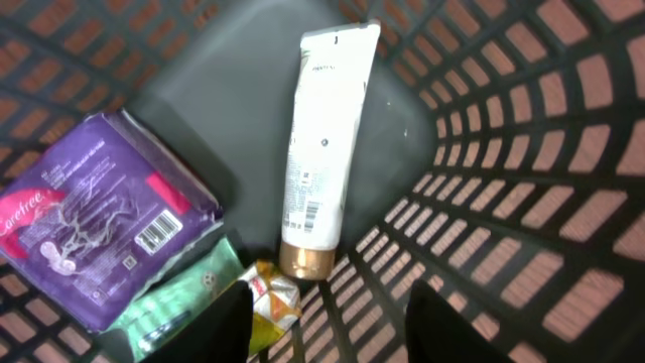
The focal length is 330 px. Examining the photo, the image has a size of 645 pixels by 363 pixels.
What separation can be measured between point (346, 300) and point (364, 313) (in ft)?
0.100

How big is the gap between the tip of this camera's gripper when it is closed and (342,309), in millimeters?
148

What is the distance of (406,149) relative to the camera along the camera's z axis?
0.313m

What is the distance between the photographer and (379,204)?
31.2 cm

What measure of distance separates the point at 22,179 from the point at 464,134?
1.091 feet

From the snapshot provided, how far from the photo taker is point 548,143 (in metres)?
0.175

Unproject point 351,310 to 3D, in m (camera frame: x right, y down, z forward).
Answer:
(0.018, 0.087, 0.223)

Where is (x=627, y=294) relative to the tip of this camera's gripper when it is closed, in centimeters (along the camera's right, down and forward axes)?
(9.7, 0.2, 0.7)

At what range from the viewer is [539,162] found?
0.578ft

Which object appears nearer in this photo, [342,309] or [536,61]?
[536,61]

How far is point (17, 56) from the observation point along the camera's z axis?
0.597 ft

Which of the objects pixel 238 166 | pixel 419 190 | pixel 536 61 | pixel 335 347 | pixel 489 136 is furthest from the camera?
pixel 238 166

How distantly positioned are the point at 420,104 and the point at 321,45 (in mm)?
104

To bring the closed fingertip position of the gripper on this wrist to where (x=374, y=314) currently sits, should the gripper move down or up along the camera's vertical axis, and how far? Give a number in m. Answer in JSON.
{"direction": "down", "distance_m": 0.046}

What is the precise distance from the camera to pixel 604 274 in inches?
4.40

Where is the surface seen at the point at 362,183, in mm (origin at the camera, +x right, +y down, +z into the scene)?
(36, 0, 313)

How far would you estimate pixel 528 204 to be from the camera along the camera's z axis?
16.5 cm

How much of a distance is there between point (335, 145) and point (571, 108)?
0.153 meters

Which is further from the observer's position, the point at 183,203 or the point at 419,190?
the point at 419,190

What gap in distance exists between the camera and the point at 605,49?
0.143 meters

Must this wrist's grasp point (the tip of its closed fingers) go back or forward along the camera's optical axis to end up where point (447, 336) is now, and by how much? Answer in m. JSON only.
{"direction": "back", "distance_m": 0.031}

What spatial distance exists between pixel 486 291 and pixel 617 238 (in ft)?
0.172

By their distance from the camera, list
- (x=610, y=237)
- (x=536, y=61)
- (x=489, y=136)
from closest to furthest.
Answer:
(x=610, y=237) < (x=536, y=61) < (x=489, y=136)

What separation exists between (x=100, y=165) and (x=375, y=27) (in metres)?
0.235

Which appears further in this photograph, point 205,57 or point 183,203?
point 205,57

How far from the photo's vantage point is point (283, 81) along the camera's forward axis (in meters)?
0.307

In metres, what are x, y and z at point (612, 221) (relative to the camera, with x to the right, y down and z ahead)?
(0.110, 0.015, 0.123)
